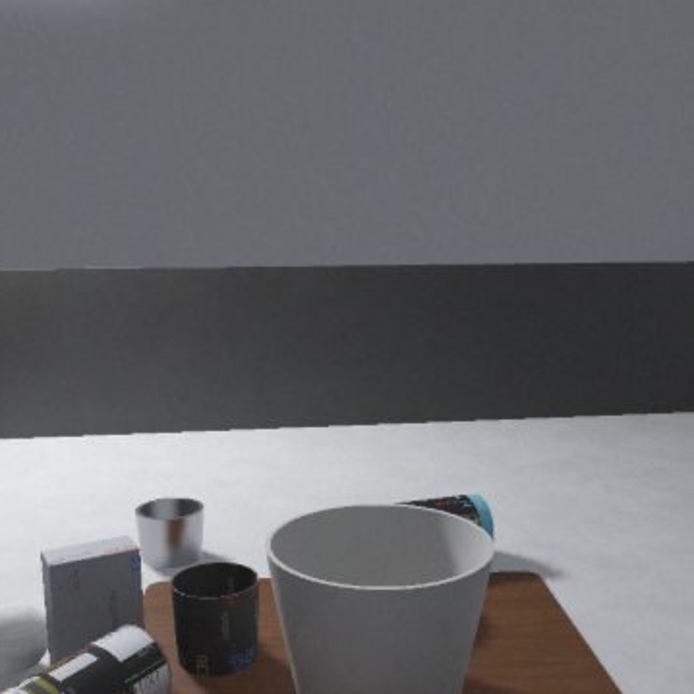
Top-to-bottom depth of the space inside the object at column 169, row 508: 5.0 cm
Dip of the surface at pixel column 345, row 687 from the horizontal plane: 79°
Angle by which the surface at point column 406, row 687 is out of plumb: 11°
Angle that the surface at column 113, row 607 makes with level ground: 90°
